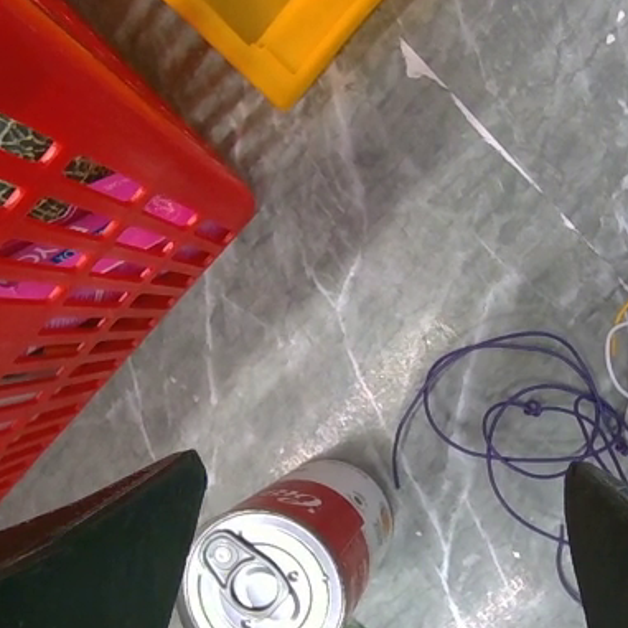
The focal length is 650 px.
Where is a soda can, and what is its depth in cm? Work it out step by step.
Position in the image: (279, 571)
Opposite edges: (208, 524), (355, 605)
Span in the image = √((355 - 208)² + (605 - 524)²) = 168 px
Actual span ≈ 6.3 cm
Depth = focal length · actual span / span in the image = 650 · 6.3 / 168 = 24.4 cm
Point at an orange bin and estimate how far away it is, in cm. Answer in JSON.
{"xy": [15, 309], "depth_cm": 20.7}
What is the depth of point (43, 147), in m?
0.177
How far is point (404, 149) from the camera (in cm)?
31.4
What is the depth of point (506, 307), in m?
0.314
